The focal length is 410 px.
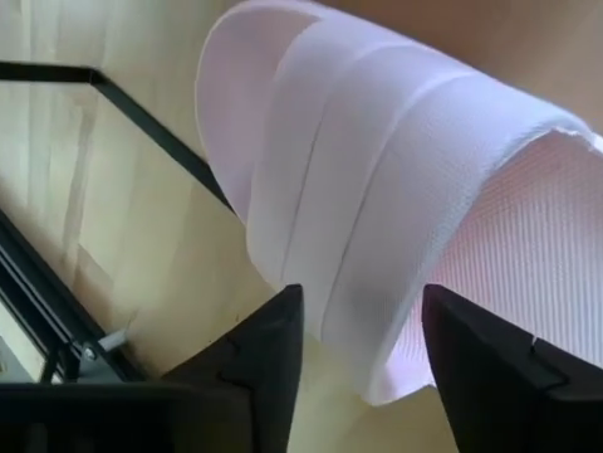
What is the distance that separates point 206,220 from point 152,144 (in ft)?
0.195

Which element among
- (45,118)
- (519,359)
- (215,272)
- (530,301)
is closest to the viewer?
(519,359)

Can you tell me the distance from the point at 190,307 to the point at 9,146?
0.797ft

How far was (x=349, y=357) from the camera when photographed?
0.424 ft

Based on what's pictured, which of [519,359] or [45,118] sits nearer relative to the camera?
[519,359]

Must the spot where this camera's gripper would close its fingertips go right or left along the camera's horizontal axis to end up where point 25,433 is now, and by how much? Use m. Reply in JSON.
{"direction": "left", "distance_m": 0.039}

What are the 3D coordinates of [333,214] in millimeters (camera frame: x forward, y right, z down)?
(125, 10, -4)

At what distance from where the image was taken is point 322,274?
0.133 m

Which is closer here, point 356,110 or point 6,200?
point 356,110

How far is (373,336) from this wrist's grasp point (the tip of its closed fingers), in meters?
0.019

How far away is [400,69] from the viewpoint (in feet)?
0.371

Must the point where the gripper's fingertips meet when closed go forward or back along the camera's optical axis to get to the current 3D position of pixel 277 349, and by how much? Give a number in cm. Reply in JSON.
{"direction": "back", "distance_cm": 3.6}

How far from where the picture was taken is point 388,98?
0.362ft

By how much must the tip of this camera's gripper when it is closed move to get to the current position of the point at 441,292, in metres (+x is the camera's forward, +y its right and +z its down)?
(-0.015, 0.019, -0.005)

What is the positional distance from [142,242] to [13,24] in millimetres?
199

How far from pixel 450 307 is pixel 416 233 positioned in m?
0.026

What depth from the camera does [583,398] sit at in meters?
0.046

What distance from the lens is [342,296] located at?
0.128 m

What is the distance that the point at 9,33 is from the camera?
319 mm

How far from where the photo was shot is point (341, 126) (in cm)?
11.9

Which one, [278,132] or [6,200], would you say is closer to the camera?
[278,132]

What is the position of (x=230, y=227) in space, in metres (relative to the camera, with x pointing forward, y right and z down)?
(0.224, -0.039, 0.000)

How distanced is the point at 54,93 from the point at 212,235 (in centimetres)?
17.7

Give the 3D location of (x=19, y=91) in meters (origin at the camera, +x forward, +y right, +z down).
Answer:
(0.331, -0.225, -0.108)

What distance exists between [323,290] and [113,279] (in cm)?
23.3

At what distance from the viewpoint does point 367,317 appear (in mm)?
121

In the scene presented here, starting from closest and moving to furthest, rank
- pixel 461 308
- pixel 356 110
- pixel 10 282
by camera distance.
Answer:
pixel 461 308, pixel 356 110, pixel 10 282
